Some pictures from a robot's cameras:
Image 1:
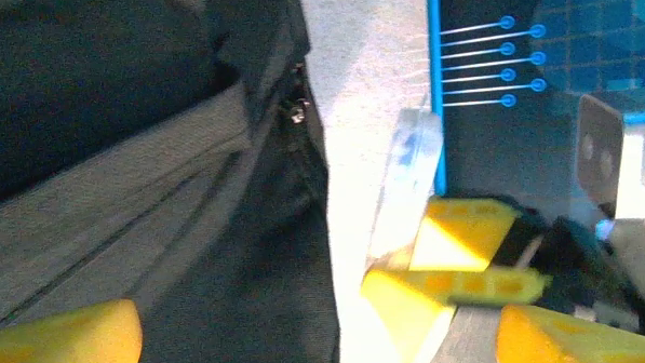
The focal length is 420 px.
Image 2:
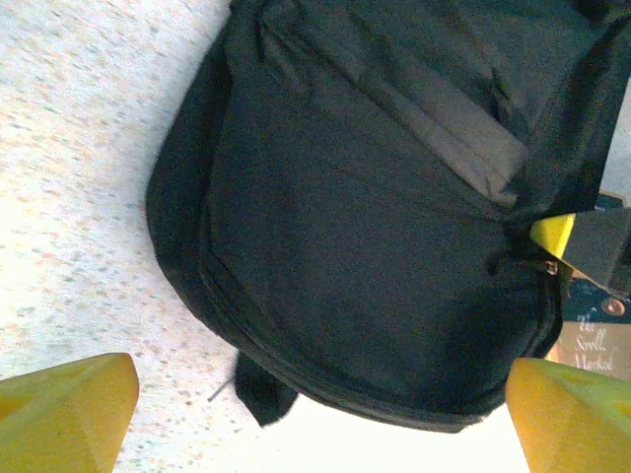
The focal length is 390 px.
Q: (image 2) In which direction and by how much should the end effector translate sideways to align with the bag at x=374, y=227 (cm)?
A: The left/right displacement of the bag at x=374, y=227 relative to the tool tip is 3.6cm right.
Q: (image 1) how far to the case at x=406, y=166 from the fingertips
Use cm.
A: The Euclidean distance from the gripper fingertips to the case at x=406, y=166 is 7.3cm.
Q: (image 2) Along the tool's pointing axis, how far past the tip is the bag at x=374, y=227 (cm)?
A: Projected onto the approach axis, the distance from the fingertips to the bag at x=374, y=227 comes to 17.5cm.
